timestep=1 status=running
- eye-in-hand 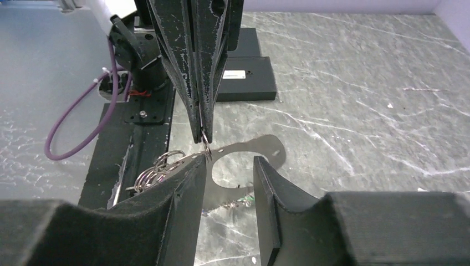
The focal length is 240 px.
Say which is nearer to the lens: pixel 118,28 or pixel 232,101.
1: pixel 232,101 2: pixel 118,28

2

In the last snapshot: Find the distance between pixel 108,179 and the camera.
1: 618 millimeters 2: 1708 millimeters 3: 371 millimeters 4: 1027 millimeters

3

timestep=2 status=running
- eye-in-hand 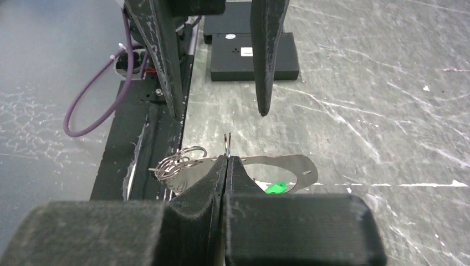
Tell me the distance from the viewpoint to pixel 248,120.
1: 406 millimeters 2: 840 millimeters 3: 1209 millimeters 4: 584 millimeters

1

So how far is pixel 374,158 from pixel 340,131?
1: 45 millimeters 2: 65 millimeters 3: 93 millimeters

2

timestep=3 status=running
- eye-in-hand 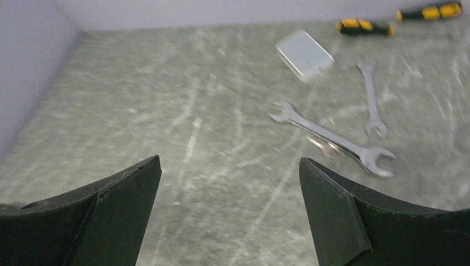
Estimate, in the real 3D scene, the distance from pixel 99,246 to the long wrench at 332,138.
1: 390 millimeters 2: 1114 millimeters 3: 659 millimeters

1

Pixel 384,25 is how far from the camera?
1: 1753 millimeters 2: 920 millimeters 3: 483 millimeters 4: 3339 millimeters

3

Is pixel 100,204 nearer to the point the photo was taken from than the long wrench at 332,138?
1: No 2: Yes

2

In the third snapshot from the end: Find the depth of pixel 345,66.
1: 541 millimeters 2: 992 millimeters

1

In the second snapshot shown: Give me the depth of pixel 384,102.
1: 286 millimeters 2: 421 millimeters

2

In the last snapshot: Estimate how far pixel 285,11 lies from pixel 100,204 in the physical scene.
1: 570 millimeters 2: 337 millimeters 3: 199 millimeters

1

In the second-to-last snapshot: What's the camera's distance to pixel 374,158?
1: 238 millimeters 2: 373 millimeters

2

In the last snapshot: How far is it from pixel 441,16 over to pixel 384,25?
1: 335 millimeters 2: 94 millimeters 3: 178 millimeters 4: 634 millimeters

2

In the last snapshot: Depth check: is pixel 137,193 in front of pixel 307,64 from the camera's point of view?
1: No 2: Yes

2

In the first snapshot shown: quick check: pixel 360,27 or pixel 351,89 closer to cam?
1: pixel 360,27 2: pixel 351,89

2

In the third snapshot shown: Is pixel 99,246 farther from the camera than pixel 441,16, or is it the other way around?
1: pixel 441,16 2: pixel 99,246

1

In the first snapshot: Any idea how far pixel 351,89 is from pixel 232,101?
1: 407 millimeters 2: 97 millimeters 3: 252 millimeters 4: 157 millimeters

3

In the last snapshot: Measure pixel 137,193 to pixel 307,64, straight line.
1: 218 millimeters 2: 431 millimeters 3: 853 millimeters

2

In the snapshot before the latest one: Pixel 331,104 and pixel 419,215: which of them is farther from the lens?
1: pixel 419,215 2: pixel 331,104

2

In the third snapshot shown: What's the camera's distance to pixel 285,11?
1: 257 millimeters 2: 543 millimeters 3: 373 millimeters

2

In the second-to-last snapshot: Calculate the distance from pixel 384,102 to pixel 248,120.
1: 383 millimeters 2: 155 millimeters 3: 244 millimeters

3

